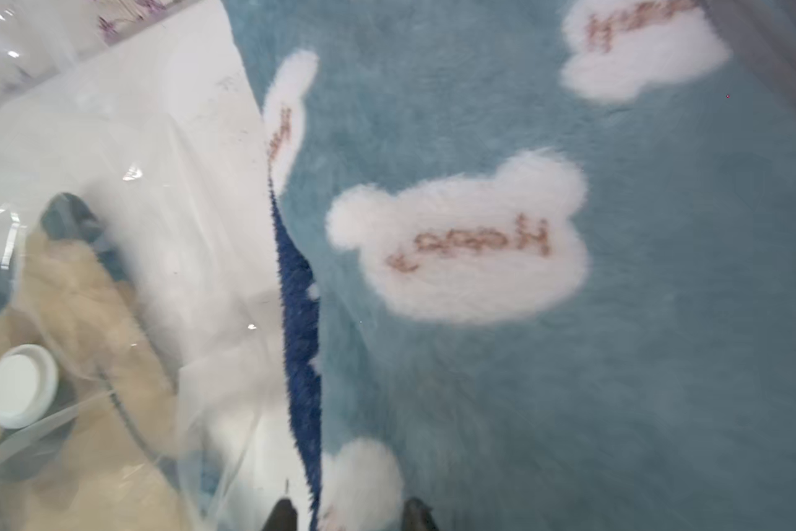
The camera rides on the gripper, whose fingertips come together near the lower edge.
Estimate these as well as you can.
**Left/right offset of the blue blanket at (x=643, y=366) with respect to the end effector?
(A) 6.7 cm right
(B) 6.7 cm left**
(A) 6.7 cm right

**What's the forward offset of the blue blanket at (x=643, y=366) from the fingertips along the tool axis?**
1.3 cm.

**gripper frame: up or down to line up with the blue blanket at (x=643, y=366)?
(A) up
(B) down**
(A) up

